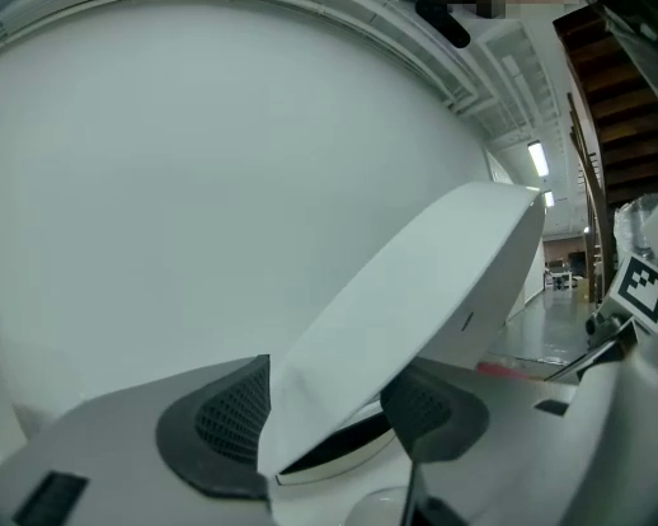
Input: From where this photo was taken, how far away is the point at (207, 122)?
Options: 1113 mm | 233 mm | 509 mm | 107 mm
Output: 509 mm
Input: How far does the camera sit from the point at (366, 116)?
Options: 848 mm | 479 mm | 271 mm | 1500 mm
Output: 848 mm
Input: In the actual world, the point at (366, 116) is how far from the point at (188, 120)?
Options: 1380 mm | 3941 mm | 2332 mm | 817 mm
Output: 817 mm
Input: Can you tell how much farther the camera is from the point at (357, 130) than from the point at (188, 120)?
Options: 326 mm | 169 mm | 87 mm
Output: 326 mm
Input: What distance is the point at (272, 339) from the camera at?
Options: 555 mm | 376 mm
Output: 555 mm
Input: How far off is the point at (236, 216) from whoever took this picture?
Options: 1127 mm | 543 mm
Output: 543 mm
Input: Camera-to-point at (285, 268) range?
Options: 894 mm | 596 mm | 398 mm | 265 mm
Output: 596 mm
